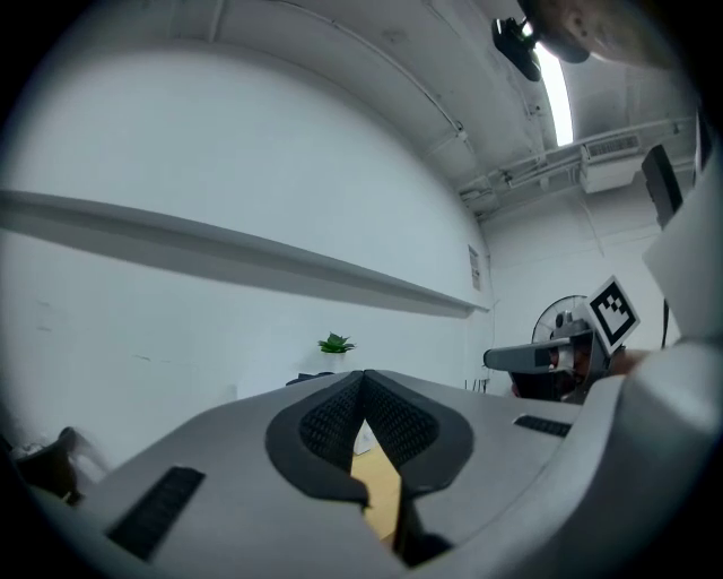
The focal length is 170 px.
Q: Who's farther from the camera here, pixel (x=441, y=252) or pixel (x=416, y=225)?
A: Pixel (x=441, y=252).
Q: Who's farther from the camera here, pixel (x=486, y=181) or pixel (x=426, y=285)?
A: Pixel (x=486, y=181).
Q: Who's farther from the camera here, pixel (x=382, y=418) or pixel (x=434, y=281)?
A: Pixel (x=434, y=281).
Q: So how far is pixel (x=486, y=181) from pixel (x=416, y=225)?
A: 1751 millimeters.
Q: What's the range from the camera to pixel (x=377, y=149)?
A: 1053 millimeters.
